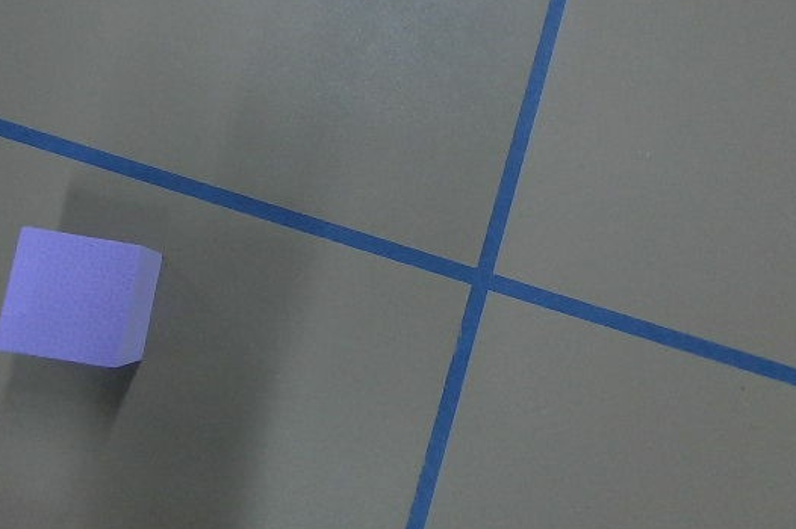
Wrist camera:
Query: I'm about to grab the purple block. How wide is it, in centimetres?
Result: 7.5 centimetres.
